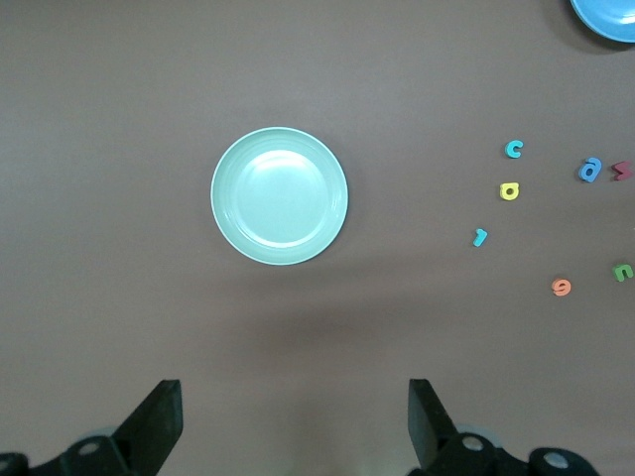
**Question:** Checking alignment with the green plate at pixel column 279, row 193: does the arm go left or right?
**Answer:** left

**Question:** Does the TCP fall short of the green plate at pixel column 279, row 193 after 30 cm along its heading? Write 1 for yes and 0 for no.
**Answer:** 1

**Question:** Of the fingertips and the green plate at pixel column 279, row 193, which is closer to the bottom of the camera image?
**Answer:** the fingertips

